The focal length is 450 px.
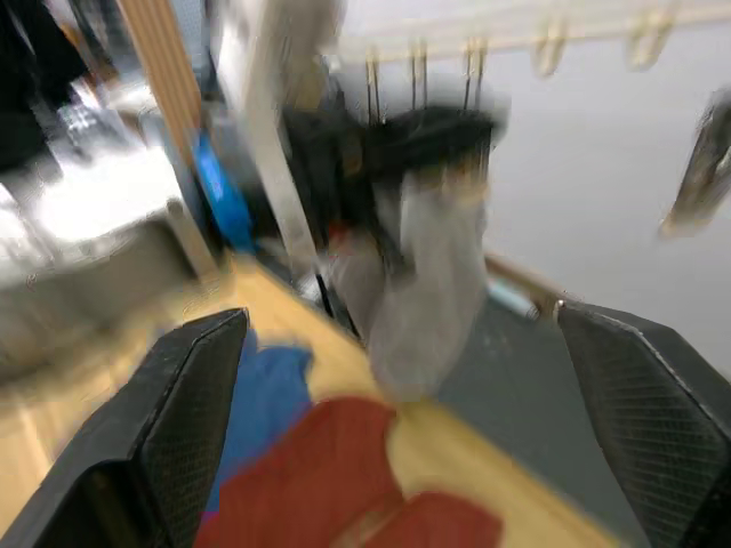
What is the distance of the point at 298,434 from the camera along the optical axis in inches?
12.31

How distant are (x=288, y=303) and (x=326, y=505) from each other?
19.6 centimetres

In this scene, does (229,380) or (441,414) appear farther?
(441,414)

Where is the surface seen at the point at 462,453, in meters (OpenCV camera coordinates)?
(0.067, 0.125, 0.301)

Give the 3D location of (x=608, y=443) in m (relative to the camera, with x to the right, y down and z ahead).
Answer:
(0.047, 0.033, 0.085)

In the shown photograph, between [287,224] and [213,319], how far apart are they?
67 mm

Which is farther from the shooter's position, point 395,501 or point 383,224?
point 395,501

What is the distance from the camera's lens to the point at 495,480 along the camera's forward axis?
0.939 ft

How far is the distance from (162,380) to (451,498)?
0.257m

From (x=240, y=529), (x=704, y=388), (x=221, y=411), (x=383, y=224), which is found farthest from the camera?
(x=240, y=529)

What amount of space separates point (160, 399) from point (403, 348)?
0.237 metres

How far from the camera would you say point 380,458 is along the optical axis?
0.298m

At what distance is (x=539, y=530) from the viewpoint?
26.2 centimetres

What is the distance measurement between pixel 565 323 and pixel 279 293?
36.1 centimetres

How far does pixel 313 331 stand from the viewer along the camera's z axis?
395 mm

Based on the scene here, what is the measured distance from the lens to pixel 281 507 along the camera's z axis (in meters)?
0.277

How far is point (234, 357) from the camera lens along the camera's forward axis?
0.096 metres

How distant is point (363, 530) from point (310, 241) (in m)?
0.197

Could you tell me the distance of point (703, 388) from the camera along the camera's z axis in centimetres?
6.3

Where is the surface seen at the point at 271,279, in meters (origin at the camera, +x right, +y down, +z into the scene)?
(-0.094, 0.008, 0.454)

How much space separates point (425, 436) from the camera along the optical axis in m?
0.312

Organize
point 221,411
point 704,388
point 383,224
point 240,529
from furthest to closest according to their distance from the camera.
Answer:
point 240,529, point 383,224, point 221,411, point 704,388

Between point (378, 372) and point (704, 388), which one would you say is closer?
point (704, 388)
